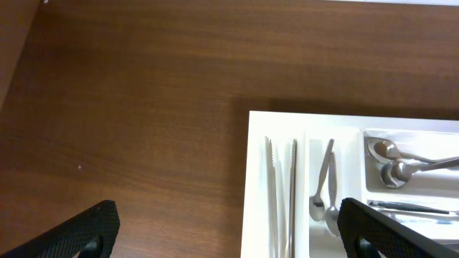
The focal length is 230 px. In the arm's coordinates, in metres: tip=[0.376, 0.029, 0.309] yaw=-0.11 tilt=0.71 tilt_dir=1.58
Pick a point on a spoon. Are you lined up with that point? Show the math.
Spoon: pixel (397, 171)
Spot straight below the gripper: (246, 194)
Offset right in the picture: about 0.243 m
Offset up in the picture: about 0.037 m
Picture right, in the arm's axes = (cos(yaw), sin(yaw)) = (cos(-0.11), sin(-0.11)) = (0.994, -0.110)
Picture up, in the arm's axes = (-sin(yaw), cos(yaw)) = (0.110, 0.994)
Move = offset right * picture right + offset up * picture up = 0.243 * (0.994, -0.110) + 0.037 * (0.110, 0.994) = (0.246, 0.010) m
Goal = tip + move = (0.376, 0.029) + (0.246, 0.010) = (0.622, 0.039) m
Distance to move = sqrt(0.246^2 + 0.010^2) = 0.246 m
Lined up (within 0.02 m)? 0.246 >= 0.02, so no
